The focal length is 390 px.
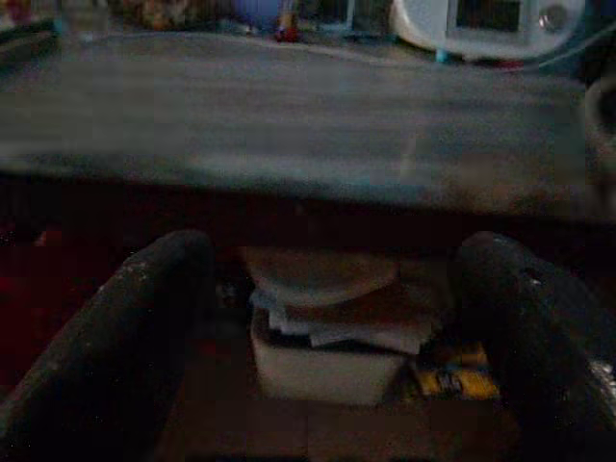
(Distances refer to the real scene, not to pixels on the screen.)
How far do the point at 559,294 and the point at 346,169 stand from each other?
0.203 metres

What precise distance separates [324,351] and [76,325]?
694 millimetres

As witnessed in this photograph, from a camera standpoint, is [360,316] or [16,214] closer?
[16,214]

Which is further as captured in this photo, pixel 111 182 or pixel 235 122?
pixel 235 122

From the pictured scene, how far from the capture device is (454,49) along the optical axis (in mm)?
550

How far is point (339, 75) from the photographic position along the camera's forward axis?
0.454 metres

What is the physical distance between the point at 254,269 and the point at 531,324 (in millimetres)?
647

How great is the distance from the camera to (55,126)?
285mm

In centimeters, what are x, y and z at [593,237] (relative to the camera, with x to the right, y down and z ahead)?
(19.1, 0.4, 26.6)

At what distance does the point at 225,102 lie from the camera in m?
0.348

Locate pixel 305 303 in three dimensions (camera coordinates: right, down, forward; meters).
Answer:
(-0.011, 0.132, 0.714)

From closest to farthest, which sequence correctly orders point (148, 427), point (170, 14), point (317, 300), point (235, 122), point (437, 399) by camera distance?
point (148, 427)
point (235, 122)
point (170, 14)
point (317, 300)
point (437, 399)

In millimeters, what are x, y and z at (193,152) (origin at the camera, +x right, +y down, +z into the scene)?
(-81, -54, 271)

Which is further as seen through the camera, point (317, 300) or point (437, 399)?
point (437, 399)

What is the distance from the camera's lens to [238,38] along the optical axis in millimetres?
569

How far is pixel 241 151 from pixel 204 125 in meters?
0.053

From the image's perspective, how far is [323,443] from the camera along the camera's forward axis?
79.9 cm

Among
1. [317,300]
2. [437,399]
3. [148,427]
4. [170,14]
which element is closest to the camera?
[148,427]

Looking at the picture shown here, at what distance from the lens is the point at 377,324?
711mm

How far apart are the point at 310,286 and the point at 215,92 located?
16.38 inches

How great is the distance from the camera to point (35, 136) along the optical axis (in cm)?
27.2

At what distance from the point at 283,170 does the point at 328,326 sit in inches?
19.72

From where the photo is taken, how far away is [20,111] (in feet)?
0.987
